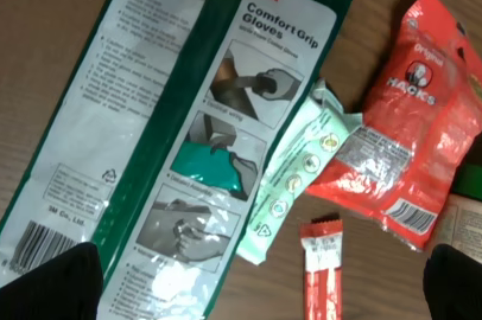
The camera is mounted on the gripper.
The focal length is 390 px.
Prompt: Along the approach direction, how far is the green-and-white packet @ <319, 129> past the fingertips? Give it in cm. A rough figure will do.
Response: 16 cm

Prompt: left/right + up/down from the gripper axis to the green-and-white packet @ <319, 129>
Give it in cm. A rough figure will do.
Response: right: 4 cm; down: 4 cm

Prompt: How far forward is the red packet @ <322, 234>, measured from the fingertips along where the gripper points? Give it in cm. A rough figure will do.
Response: 15 cm

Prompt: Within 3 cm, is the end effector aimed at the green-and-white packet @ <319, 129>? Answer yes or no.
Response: no

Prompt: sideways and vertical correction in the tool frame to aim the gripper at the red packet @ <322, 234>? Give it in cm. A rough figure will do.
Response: right: 5 cm; down: 12 cm

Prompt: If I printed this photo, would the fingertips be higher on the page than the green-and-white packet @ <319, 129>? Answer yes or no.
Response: no

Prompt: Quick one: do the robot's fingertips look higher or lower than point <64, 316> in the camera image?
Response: higher

